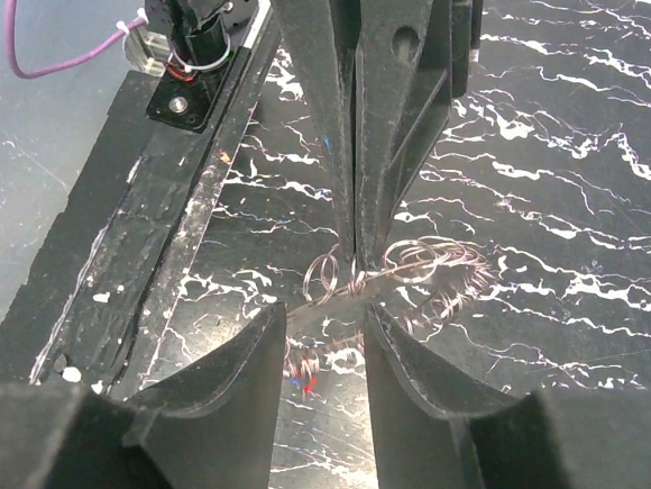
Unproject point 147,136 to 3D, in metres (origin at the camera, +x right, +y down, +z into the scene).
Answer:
(-0.198, -0.120, 0.492)

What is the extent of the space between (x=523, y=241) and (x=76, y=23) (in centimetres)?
58.5

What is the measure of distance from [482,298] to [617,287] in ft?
0.467

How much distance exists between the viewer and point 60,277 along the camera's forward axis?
0.439 meters

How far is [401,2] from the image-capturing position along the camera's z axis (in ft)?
0.398

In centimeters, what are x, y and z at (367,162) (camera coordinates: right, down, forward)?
(1.4, -2.7, 14.6)

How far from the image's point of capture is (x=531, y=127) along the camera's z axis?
19.68 inches

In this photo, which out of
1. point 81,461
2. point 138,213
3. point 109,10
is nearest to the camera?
point 81,461

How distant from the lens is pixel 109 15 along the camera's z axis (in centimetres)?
54.8

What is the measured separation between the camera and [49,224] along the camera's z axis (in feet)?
1.502

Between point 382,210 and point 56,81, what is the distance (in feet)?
1.714

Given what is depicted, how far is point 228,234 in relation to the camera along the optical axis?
456 mm

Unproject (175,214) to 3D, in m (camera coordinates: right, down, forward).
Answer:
(-0.159, -0.032, 0.468)

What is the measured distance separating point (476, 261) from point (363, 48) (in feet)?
1.173

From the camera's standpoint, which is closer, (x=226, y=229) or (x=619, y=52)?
(x=226, y=229)

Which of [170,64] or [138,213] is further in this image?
[170,64]

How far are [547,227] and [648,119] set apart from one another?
0.193 meters

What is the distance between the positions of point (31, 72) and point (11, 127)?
0.075 meters

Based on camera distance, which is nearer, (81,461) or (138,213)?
(81,461)

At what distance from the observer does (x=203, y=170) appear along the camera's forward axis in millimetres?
488

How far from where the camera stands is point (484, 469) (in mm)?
44

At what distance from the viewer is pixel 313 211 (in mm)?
465

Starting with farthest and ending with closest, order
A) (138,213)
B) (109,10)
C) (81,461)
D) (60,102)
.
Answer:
(109,10), (60,102), (138,213), (81,461)
